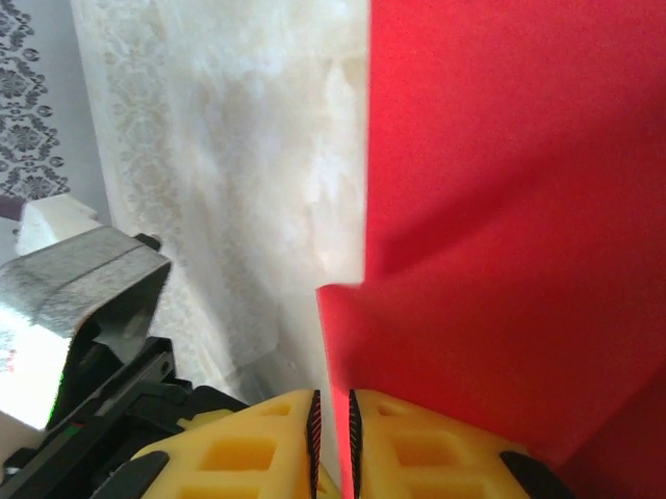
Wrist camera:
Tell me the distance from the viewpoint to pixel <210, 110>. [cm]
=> Maybe 16.1cm.
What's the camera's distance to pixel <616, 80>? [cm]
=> Roughly 4.8cm.
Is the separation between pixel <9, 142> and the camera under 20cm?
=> no
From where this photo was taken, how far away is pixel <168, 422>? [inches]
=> Close to 5.4in.
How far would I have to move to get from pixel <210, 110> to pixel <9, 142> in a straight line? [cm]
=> I'd say 44.7cm.
